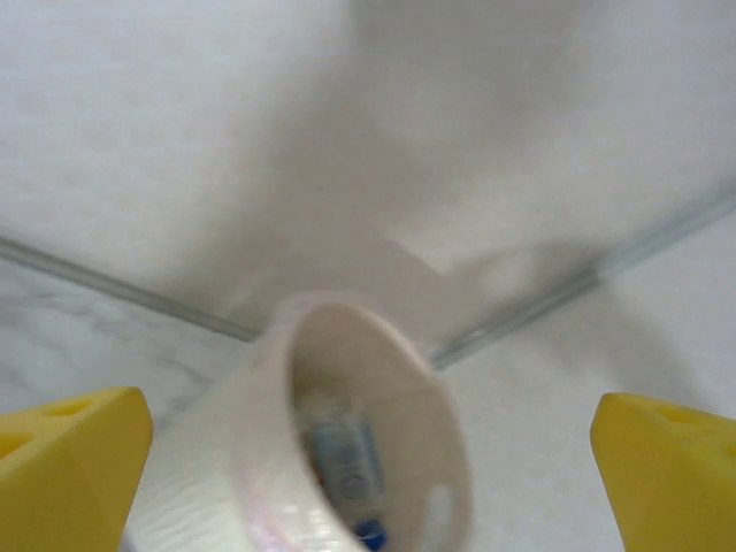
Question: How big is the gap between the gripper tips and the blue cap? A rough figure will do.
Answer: 43cm

